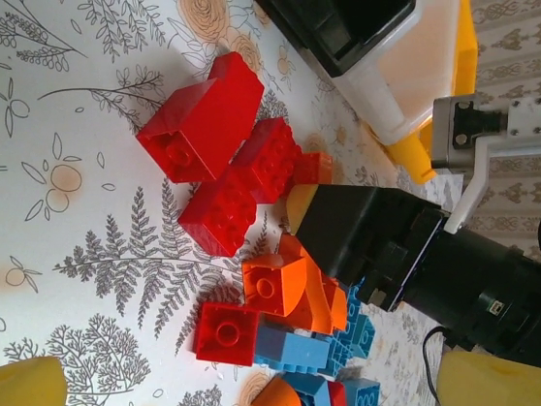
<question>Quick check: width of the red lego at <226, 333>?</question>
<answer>about 3.3 cm</answer>
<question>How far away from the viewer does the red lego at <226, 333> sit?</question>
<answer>about 21.4 cm</answer>
